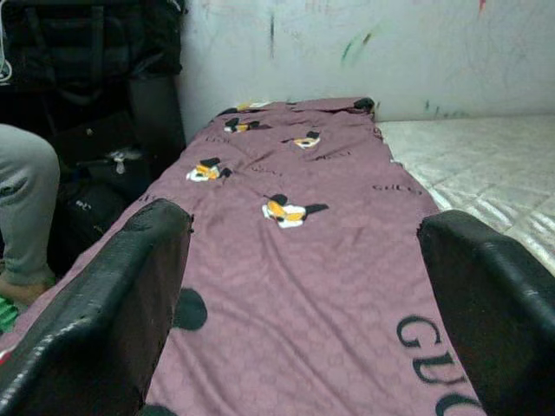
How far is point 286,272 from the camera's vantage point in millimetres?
496

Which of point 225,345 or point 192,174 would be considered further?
point 192,174

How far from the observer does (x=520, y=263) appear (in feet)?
0.220

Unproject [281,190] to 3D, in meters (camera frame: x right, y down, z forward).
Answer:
(0.012, -0.034, 0.771)

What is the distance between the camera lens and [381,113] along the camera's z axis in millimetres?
1374

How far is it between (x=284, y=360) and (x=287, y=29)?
4.014ft

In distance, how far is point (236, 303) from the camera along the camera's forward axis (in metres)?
0.448

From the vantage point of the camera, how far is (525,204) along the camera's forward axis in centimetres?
67.6

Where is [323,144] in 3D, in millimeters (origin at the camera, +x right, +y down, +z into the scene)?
(139, -177, 1023)

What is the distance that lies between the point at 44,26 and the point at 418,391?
121.7 cm

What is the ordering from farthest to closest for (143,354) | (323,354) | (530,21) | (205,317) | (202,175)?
(530,21) > (202,175) > (205,317) > (323,354) > (143,354)

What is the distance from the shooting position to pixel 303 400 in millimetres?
321

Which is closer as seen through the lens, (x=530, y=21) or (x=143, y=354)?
(x=143, y=354)

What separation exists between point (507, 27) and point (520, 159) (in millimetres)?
633

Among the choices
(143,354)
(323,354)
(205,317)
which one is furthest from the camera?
(205,317)

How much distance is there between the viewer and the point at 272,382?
340 mm

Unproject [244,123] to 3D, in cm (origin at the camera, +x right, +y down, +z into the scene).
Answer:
(-11.2, -29.1, 125.5)

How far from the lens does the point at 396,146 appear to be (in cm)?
107.1

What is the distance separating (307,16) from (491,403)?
1398mm

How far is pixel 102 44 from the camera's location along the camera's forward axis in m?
0.988

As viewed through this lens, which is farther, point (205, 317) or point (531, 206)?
point (531, 206)

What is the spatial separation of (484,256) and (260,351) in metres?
0.340

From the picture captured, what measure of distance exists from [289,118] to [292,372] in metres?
1.020
